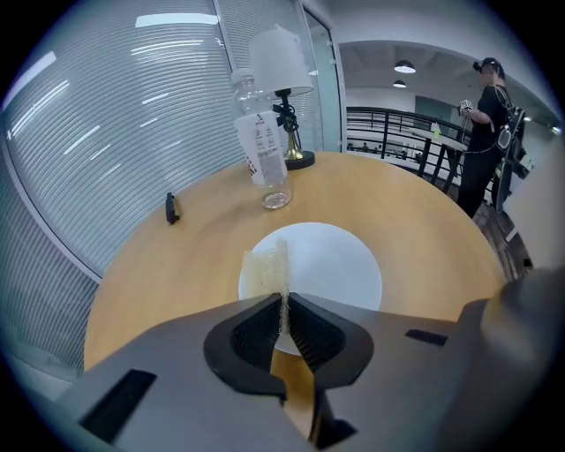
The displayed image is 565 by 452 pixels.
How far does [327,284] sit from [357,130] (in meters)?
3.12

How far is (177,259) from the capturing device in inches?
8.02

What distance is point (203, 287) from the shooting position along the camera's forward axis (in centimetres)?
15.9

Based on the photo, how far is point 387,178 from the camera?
0.27 m

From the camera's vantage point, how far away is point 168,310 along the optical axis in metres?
0.14

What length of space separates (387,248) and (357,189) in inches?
5.96

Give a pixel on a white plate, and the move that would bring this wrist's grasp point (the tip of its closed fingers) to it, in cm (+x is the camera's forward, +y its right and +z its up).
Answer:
(331, 264), offset (3.5, 4.9, 1.1)

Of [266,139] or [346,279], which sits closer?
[346,279]

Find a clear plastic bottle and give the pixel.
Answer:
[263, 150]

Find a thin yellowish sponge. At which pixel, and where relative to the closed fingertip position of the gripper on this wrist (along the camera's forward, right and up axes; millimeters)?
(267, 267), offset (30, -24, 10)

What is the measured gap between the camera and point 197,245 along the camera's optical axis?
22.1 cm

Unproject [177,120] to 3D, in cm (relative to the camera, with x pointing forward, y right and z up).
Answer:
(39.9, -45.8, 47.2)

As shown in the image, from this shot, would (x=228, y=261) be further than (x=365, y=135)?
No

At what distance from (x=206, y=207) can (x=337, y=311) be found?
1.164 ft

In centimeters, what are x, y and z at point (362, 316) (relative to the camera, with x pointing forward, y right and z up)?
(6.0, 4.5, -5.0)

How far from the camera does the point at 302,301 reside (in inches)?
3.53

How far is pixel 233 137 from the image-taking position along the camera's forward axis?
2.082 feet

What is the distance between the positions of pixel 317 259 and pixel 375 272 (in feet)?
0.22

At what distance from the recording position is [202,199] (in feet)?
1.19

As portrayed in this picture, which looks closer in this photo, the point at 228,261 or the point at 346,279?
the point at 346,279
